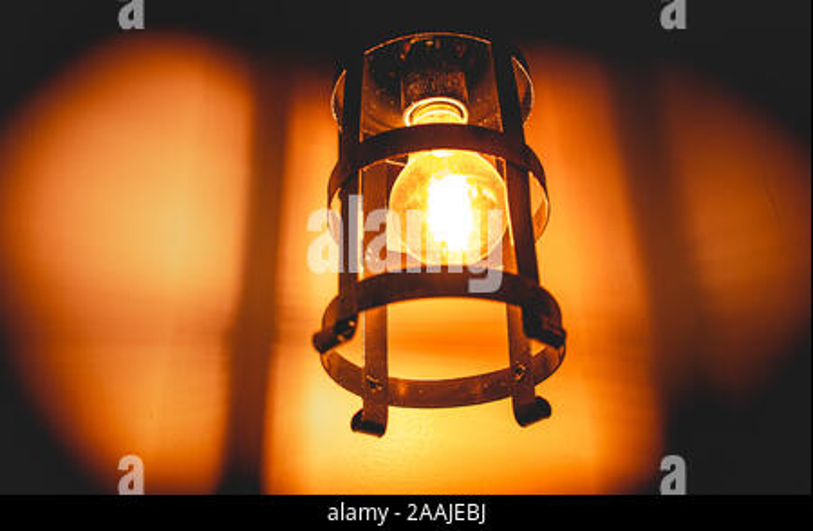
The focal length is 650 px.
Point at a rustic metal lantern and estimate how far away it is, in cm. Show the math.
Position in the image: (400, 174)
Opposite edges: (432, 33), (447, 405)
Span in pixels = √((447 − 432)² + (405 − 33)²) = 372 px
Actual span ≈ 19.2 cm
Distance from the camera = focal length × actual span ÷ span in pixels = 650 × 19.2 ÷ 372 = 33.5 cm
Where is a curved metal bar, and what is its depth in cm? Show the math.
Position in the image: (441, 288)
Opposite edges: (327, 306), (555, 300)
Span in pixels = √((555 − 327)² + (306 − 300)²) = 228 px
Actual span ≈ 9.8 cm
Distance from the camera = focal length × actual span ÷ span in pixels = 650 × 9.8 ÷ 228 = 27.9 cm
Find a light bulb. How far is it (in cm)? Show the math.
Position in the image: (447, 197)
Opposite edges: (432, 98), (457, 262)
Span in pixels = √((457 − 432)² + (262 − 98)²) = 166 px
Actual span ≈ 8.5 cm
Distance from the camera = focal length × actual span ÷ span in pixels = 650 × 8.5 ÷ 166 = 33.3 cm
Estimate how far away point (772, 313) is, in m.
0.435
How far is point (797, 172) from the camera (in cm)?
45.9
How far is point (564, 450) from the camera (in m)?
0.440
